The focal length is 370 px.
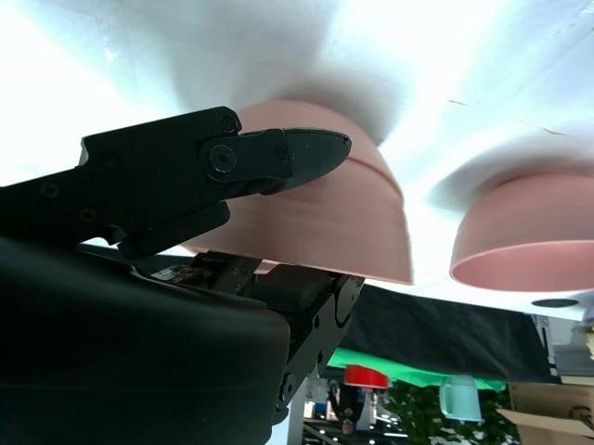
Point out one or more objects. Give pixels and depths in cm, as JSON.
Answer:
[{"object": "bowl", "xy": [528, 231], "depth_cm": 19.7}]

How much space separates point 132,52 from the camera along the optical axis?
0.611 feet

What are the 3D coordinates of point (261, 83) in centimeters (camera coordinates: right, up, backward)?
(-2.1, 7.7, -19.8)

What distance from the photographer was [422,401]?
3579 millimetres

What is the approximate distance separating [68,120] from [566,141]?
1.055ft

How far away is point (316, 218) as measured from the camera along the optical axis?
12.9 centimetres

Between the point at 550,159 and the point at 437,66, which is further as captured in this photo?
the point at 550,159

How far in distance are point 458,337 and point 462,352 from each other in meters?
0.031

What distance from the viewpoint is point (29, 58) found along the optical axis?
0.198 meters

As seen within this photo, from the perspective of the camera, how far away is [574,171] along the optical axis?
242mm

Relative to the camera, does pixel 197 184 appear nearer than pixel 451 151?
Yes

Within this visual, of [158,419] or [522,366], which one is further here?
[522,366]

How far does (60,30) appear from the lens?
0.581 ft

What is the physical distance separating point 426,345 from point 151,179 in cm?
78.9

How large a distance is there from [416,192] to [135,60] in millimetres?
213

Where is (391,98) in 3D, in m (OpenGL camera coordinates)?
(0.050, 0.069, -0.198)

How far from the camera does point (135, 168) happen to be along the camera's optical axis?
7.8 centimetres

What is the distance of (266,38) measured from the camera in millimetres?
171
